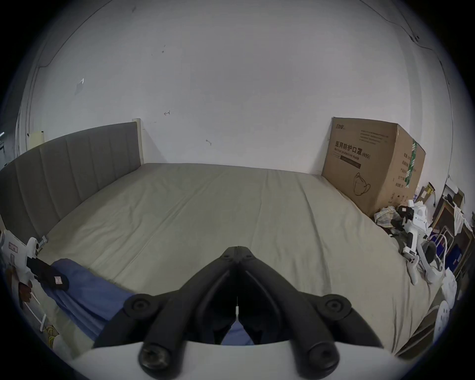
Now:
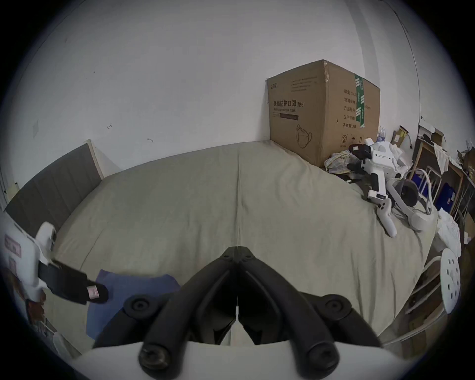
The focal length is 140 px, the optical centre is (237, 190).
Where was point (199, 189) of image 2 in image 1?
[276, 216]
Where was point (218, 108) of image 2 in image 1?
[284, 133]
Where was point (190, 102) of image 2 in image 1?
[260, 117]
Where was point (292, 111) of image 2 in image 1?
[355, 158]
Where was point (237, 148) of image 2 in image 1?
[295, 177]
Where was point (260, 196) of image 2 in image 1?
[334, 238]
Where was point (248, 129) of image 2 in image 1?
[305, 161]
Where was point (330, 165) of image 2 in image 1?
[379, 218]
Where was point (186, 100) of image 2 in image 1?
[256, 114]
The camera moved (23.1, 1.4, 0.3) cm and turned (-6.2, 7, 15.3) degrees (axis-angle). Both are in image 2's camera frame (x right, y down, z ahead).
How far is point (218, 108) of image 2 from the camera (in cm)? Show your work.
In image 1: (284, 133)
Lens distortion: too large to triangulate
Depth by eye ≈ 88.2 cm
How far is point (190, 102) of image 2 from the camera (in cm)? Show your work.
In image 1: (260, 117)
Lens distortion: too large to triangulate
Depth by eye ≈ 81.2 cm
